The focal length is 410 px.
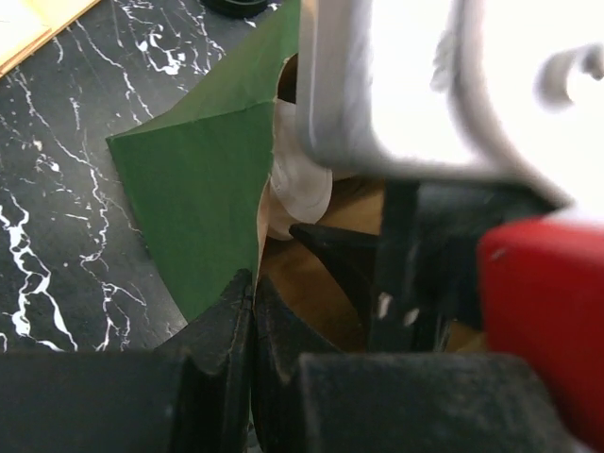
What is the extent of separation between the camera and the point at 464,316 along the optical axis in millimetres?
102

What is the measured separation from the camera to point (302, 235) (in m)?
0.200

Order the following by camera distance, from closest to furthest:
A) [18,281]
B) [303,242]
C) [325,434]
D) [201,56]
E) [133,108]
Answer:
[325,434] → [303,242] → [18,281] → [133,108] → [201,56]

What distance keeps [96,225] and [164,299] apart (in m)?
0.088

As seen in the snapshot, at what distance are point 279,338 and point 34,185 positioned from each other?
319 millimetres

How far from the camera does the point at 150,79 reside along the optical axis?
0.351 metres

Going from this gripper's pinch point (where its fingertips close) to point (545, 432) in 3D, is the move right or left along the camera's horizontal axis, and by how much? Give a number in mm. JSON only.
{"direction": "right", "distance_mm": 36}

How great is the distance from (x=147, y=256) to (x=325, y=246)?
0.224 metres

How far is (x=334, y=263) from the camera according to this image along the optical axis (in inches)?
6.79

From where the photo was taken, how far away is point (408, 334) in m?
0.104

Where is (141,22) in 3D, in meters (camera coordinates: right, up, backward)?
(-0.143, 0.181, -0.348)

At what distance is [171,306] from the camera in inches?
14.00

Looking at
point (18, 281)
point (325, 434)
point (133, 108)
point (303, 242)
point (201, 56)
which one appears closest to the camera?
point (325, 434)

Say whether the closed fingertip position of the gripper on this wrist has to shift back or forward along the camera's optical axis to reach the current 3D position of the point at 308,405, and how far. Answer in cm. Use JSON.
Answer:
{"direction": "back", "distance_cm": 11.7}

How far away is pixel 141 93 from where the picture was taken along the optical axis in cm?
34.8

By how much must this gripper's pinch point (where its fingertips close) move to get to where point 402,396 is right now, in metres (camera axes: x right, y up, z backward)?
(0.026, 0.006, 0.116)

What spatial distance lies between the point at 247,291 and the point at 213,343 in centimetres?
3.9

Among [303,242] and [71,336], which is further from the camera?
[71,336]

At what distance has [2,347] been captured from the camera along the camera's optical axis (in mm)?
302

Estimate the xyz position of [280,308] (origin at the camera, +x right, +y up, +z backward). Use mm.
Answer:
(-6, -21, -104)

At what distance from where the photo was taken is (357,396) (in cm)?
3.1

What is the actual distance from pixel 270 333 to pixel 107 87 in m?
0.330

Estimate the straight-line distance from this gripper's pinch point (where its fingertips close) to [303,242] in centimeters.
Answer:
5.5

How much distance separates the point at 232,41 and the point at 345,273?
30.0 centimetres

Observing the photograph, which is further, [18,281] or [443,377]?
[18,281]

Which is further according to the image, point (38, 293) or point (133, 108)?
point (133, 108)

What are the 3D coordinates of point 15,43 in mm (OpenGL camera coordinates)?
(-230, 147, -304)
